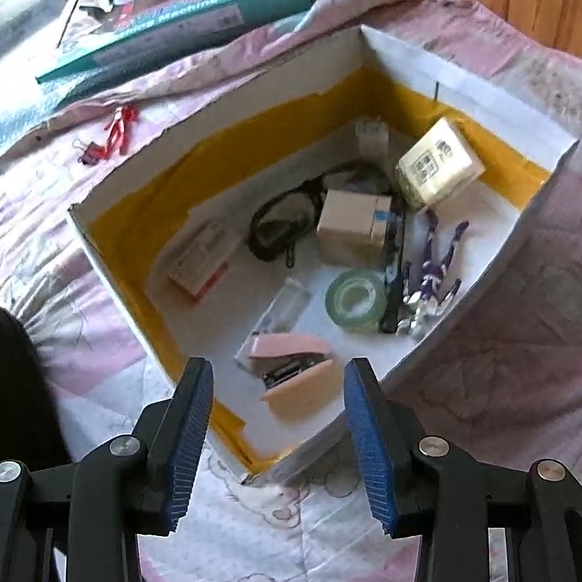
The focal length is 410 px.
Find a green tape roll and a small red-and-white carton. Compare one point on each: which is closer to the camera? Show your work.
Green tape roll: pixel (355, 298), depth ≈ 31.9 cm
Small red-and-white carton: pixel (199, 255), depth ≈ 35.8 cm
Compare the depths: 31.9 < 35.8
Closer to the camera: green tape roll
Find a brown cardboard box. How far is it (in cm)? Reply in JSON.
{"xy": [351, 225], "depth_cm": 30.8}
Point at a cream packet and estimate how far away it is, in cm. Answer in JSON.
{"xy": [440, 169], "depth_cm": 31.6}
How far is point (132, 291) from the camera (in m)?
0.302
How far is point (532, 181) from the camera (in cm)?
28.5
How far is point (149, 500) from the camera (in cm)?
6.6
